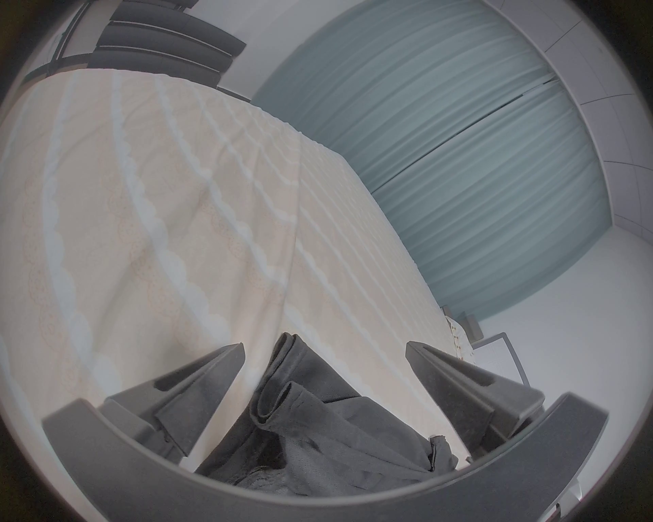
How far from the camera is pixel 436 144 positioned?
106.3 centimetres

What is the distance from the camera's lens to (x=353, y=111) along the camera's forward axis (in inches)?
46.20

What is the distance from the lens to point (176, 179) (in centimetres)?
12.5

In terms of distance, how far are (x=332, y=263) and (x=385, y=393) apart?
21.5 cm

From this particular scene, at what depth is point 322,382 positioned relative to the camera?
14.0cm

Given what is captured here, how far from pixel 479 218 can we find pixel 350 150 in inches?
47.42

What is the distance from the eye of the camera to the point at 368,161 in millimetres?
1294

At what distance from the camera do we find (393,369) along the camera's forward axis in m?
0.263

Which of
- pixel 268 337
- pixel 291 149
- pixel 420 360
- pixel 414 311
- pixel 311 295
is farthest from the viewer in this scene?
pixel 414 311

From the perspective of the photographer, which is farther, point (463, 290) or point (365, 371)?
point (463, 290)

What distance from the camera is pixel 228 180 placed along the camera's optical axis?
0.595ft

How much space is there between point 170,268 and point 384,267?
0.482 metres

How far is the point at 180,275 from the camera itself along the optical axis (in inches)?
4.06

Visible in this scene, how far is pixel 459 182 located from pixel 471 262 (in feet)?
2.275

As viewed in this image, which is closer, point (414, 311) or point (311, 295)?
point (311, 295)

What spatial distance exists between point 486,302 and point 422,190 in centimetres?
127.9

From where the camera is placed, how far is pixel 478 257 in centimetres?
124.4

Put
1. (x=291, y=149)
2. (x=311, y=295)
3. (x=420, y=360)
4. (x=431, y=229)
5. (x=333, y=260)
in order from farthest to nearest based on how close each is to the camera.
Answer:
(x=431, y=229)
(x=291, y=149)
(x=333, y=260)
(x=311, y=295)
(x=420, y=360)

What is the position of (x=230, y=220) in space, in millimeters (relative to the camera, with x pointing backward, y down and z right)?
(-159, -41, -94)

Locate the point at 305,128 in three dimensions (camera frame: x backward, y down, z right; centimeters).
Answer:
(-135.6, -119.4, -18.5)

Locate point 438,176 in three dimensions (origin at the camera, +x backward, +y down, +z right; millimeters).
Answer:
(-1152, -661, 876)

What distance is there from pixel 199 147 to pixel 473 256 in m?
1.802
